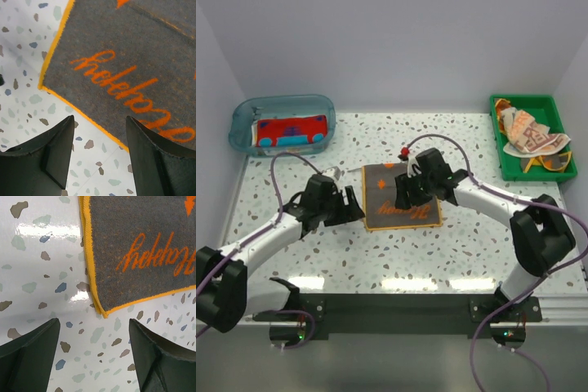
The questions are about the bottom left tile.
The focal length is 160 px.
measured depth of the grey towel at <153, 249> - 232mm
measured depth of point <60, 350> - 206mm
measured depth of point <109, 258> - 204mm
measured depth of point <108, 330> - 235mm
